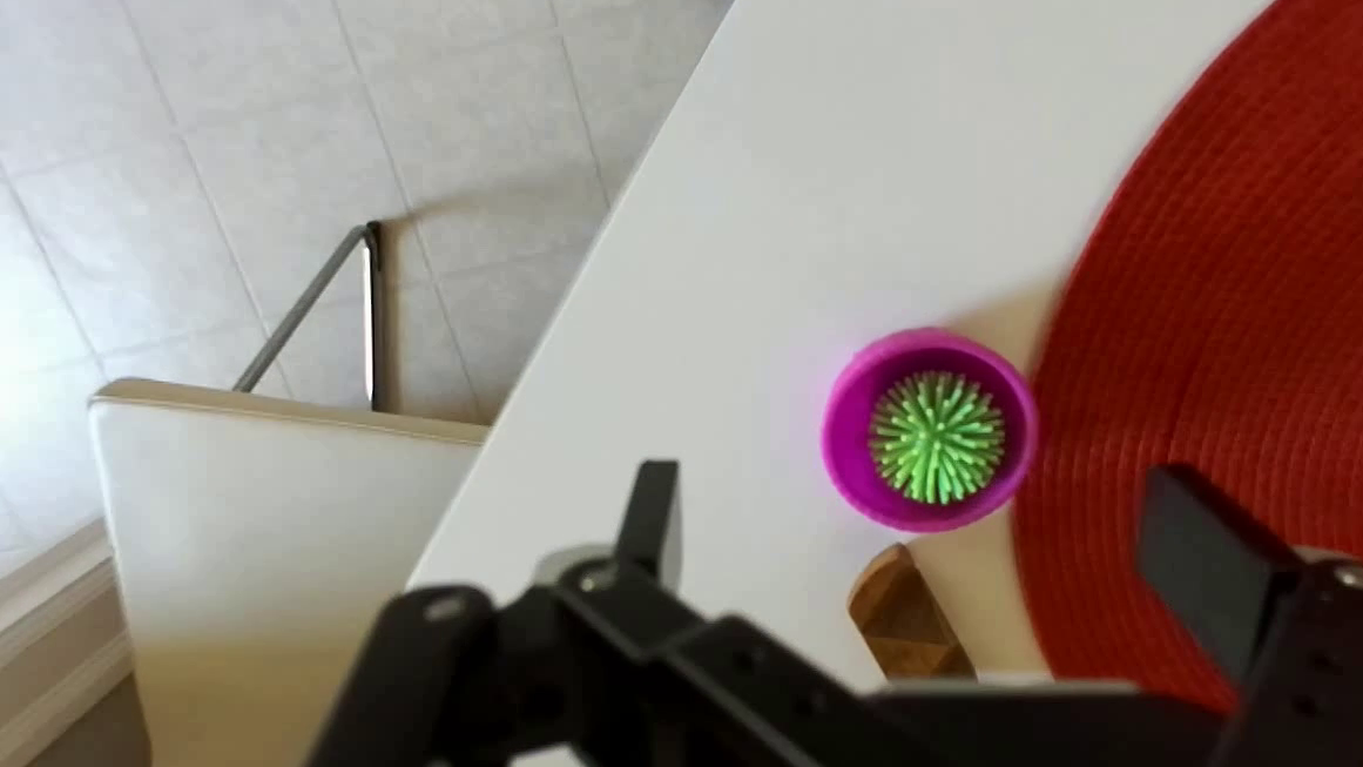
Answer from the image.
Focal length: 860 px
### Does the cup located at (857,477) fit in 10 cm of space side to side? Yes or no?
Yes.

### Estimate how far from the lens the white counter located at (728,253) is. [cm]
25.3 cm.

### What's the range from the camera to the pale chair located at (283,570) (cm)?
60.9 cm.

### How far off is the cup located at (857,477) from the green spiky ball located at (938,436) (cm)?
2.6 cm.

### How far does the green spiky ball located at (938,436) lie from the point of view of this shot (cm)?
23.7 cm.

